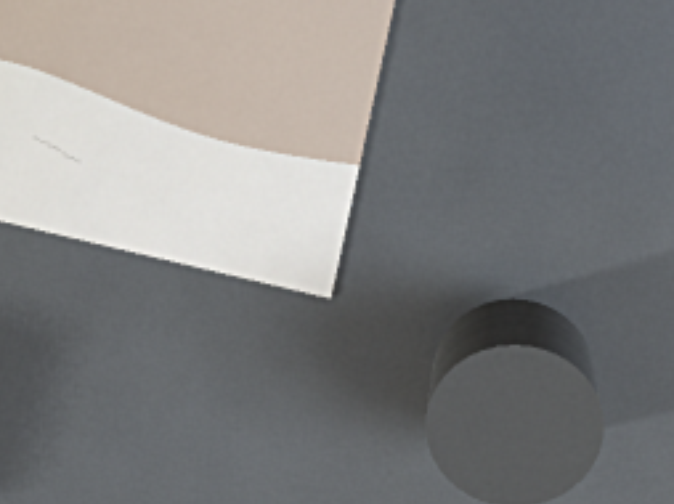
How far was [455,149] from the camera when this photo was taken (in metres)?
0.203

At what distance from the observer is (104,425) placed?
0.748ft

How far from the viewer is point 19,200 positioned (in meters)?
0.216

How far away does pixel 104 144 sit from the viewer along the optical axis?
0.211m

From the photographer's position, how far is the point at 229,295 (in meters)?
0.217

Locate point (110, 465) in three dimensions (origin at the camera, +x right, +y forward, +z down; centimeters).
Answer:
(-4.3, 23.1, 4.1)

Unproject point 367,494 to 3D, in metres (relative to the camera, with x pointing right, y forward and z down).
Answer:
(0.006, 0.226, 0.046)

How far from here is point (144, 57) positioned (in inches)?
8.07

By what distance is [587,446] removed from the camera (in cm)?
19.3

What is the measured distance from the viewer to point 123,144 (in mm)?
210

